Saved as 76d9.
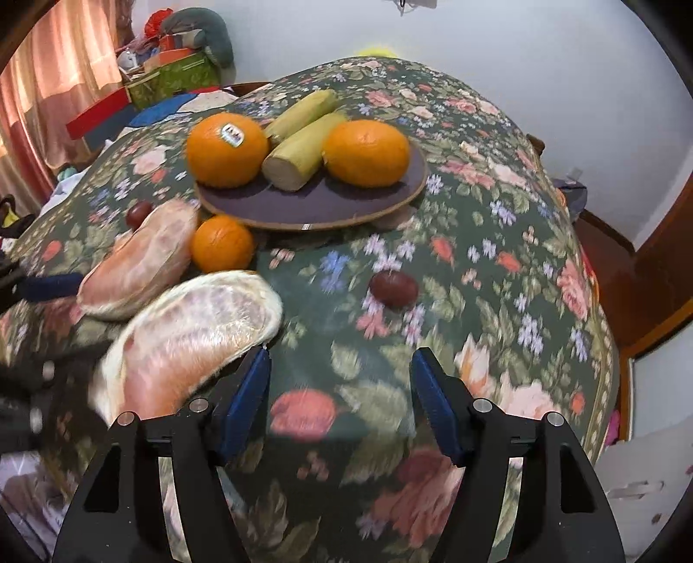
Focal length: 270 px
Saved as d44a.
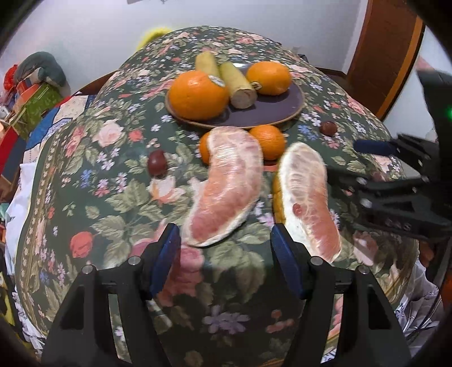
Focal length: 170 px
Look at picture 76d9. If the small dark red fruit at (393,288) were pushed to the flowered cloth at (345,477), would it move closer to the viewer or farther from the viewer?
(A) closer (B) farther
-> (A)
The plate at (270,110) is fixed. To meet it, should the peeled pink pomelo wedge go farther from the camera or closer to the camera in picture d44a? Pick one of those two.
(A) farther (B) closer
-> (A)
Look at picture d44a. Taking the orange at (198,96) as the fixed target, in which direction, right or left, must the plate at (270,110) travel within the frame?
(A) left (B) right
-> (A)
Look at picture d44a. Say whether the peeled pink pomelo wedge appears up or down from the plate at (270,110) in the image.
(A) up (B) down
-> (B)
